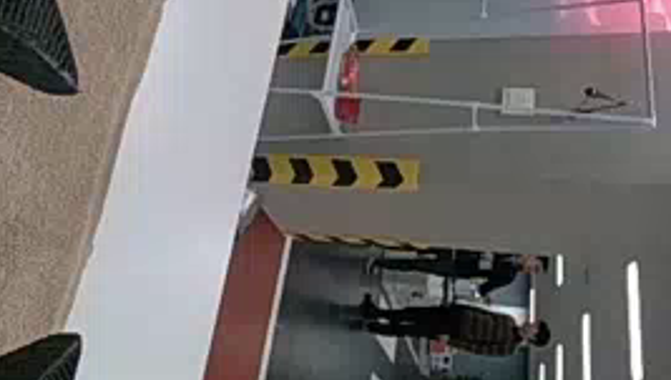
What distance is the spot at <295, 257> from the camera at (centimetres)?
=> 340.6 centimetres
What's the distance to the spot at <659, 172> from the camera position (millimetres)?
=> 2009 millimetres
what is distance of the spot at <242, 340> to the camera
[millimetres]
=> 2686 millimetres
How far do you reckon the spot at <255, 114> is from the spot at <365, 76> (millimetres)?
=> 1934 millimetres
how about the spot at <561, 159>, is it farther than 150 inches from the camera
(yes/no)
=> no
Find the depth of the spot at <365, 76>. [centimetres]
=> 245.7 centimetres
